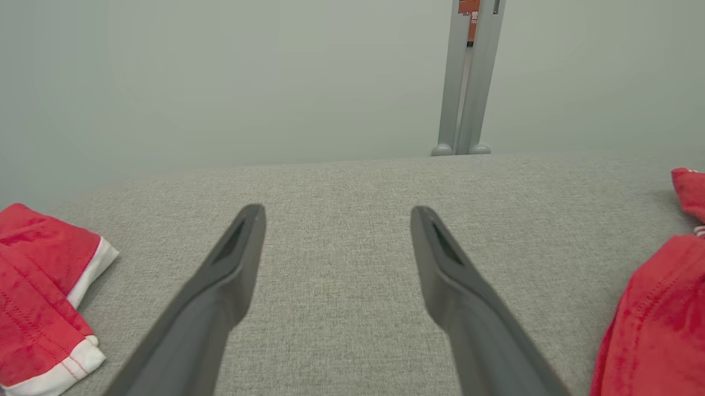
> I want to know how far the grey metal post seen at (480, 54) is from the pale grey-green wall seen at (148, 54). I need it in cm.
They're about 55.3cm apart.
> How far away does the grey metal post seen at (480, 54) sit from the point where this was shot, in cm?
Roughly 61.3cm.
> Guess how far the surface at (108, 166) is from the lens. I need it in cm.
68.6cm.
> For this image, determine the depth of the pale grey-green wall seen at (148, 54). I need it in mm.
Around 581mm.
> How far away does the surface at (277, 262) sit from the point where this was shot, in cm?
About 24.7cm.
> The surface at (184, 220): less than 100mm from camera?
nope
